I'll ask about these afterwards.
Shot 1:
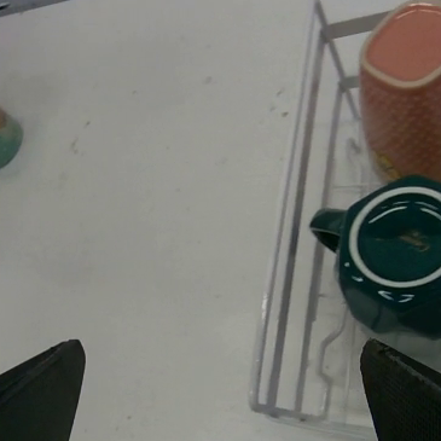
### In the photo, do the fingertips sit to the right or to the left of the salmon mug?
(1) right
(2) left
(2) left

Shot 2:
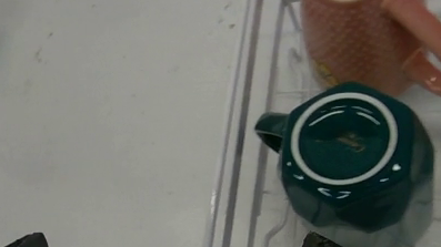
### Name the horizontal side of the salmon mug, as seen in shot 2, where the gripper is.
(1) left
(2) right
(1) left

